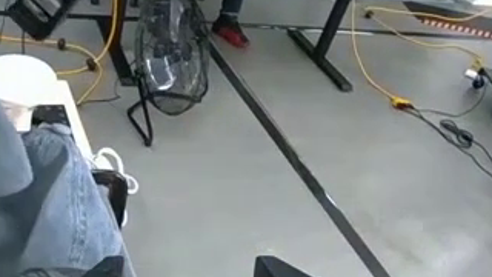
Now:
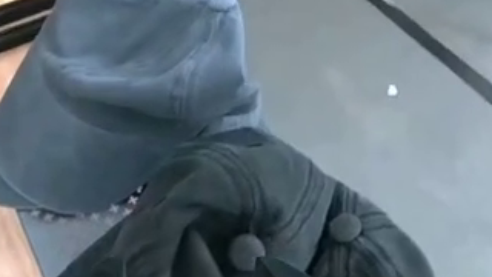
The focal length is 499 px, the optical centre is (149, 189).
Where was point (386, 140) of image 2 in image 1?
out of view
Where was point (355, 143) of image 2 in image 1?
out of view
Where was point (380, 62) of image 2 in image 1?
[315, 254]
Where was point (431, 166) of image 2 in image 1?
out of view
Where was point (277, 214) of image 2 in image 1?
out of view
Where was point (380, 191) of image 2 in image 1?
out of view
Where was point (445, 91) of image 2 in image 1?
out of view
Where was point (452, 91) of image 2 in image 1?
out of view
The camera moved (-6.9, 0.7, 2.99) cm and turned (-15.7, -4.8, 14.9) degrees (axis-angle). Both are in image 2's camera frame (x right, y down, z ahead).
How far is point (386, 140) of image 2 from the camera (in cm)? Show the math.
In image 1: out of view, so can't triangulate
Depth by eye ≈ 164.2 cm
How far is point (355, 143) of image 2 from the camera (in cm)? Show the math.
In image 1: out of view, so can't triangulate
Depth by eye ≈ 164.7 cm
